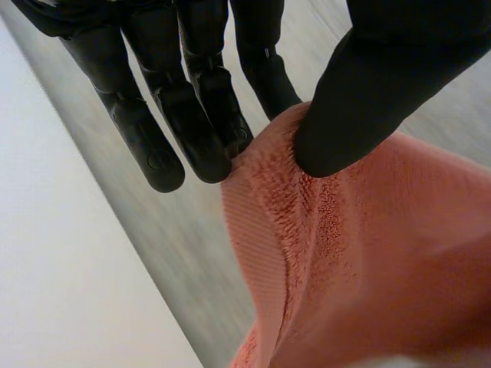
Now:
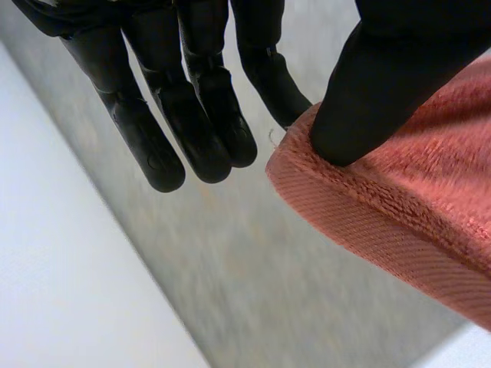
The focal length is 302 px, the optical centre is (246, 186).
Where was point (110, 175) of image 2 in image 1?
[69, 90]
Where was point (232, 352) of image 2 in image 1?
[205, 306]
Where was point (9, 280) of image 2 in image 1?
out of view
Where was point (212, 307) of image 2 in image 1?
[183, 251]
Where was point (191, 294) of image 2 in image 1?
[159, 235]
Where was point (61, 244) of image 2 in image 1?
out of view
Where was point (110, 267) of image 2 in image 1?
[56, 192]
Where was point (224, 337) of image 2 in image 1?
[196, 288]
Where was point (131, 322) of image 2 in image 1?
[75, 257]
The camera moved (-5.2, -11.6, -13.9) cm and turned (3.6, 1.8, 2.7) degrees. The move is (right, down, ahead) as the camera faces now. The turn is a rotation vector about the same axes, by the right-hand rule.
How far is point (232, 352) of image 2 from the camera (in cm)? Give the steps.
Same point in image 1: (205, 306)
Lens distortion: small
Without the rotation = (205, 306) rotated by (-3.6, -1.8, -2.7) degrees = (200, 331)
Parallax in x = 200 - 232 = -32 px
Pixels from centre = 200 - 246 = -46 px
Depth = (focal length * move right - pixels from centre * move ahead) / parallax = (302 * (-5.2) - (-46) * (-13.9)) / (-32) = (-1570.4 - 639.4) / (-32) = -2209.8 / (-32) = 69.1 cm
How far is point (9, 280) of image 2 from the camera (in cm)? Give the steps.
Same point in image 1: out of view, so can't triangulate
Depth by eye ≈ 49.3 cm
